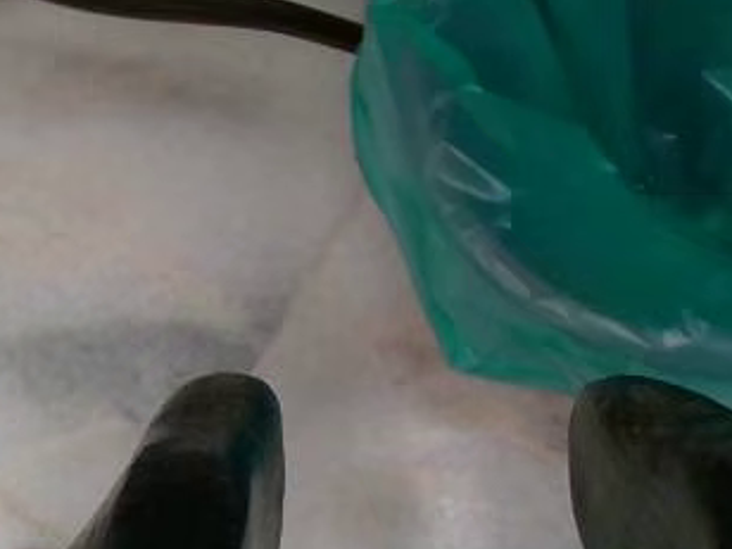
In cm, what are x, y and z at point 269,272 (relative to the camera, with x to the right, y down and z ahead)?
(-6.9, -0.1, 67.4)

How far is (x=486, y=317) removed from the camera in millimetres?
419

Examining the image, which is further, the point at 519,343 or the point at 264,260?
the point at 264,260

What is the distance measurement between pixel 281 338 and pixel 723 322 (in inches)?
13.26

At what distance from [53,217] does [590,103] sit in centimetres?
40.1

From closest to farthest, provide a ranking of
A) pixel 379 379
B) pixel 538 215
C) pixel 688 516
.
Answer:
pixel 688 516 → pixel 538 215 → pixel 379 379

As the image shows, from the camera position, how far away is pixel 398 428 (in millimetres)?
647

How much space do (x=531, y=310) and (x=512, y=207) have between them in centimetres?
4.2

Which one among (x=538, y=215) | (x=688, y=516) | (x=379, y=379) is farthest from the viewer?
(x=379, y=379)

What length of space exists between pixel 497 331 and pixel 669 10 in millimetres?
211

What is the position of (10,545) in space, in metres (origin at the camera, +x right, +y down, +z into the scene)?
(-0.246, 0.188, 0.632)

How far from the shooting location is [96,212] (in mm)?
686

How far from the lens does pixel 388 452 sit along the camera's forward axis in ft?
2.111

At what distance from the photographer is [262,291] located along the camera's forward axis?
26.42 inches

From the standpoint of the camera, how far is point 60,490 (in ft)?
2.101

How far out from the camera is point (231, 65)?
70.9cm

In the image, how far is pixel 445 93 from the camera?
399 millimetres

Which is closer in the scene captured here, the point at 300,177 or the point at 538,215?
the point at 538,215

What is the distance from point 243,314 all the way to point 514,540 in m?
0.239

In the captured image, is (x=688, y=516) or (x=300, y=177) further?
(x=300, y=177)

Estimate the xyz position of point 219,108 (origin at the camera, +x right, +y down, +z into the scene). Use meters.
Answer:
(-0.108, -0.121, 0.702)

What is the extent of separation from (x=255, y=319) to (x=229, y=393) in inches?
23.01

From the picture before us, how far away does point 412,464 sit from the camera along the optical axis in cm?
64.1
